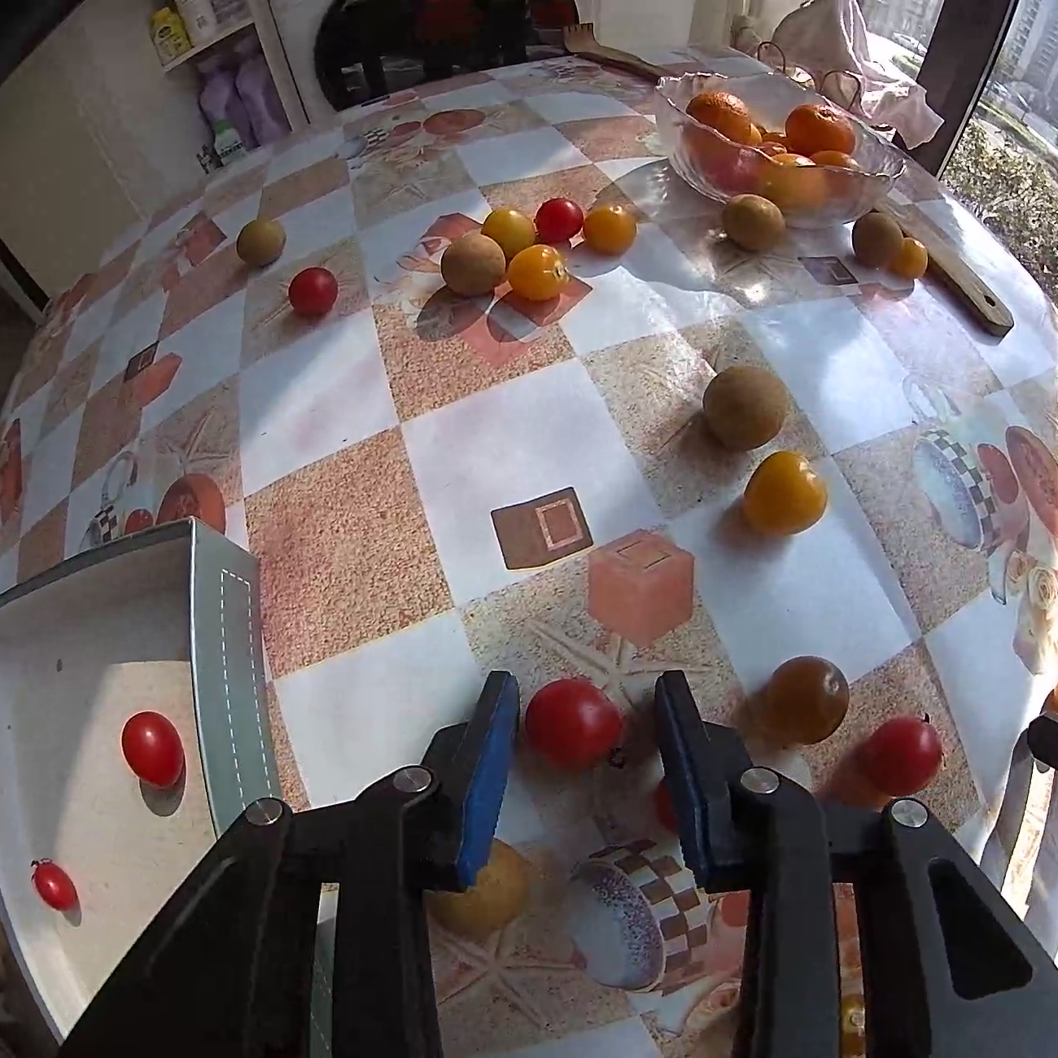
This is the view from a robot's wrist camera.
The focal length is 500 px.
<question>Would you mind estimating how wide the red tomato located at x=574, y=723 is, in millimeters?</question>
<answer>23 mm</answer>
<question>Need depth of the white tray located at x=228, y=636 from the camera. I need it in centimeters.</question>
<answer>11.4 cm</answer>
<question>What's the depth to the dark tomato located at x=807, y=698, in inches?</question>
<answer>4.3 in</answer>
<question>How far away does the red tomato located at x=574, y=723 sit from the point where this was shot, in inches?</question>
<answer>4.3 in</answer>
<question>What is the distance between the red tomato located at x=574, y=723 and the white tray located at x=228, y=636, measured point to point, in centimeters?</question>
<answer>9.9 cm</answer>
